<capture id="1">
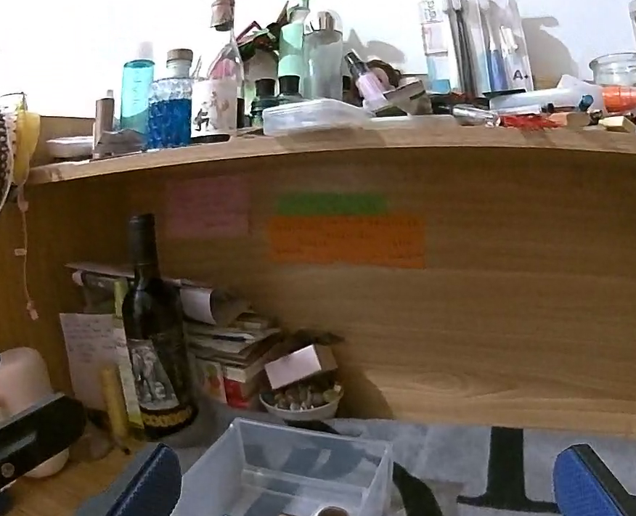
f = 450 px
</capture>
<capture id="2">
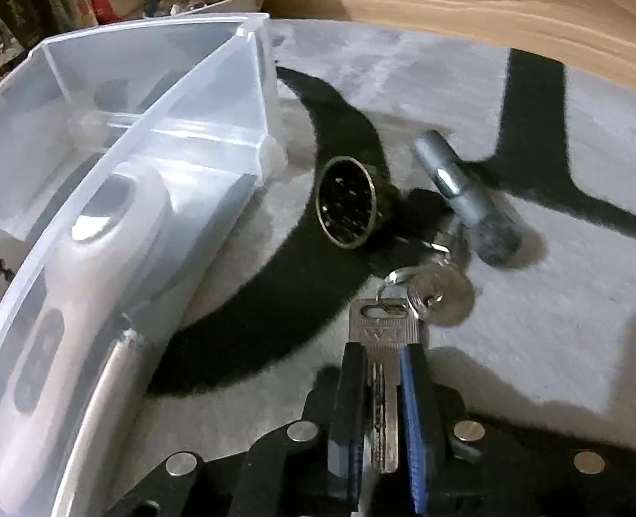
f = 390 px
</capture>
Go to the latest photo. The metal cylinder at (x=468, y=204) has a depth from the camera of 13.9cm.
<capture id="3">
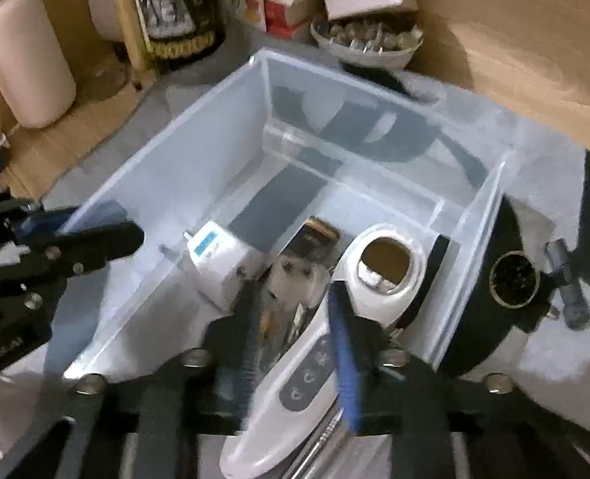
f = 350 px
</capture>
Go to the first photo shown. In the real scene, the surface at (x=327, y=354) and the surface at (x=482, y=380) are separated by 20.8cm, point to point.
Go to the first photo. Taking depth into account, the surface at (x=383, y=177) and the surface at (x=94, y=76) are 58.3cm apart.
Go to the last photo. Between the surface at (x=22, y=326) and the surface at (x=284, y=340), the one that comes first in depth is the surface at (x=22, y=326).
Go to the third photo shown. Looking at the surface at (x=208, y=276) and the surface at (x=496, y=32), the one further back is the surface at (x=496, y=32).
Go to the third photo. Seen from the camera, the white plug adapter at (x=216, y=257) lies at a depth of 16.4cm.
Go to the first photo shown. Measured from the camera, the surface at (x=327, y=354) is 58.5cm away.
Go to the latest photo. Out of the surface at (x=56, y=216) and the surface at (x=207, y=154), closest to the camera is the surface at (x=56, y=216).
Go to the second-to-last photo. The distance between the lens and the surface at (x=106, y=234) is 12.0cm.
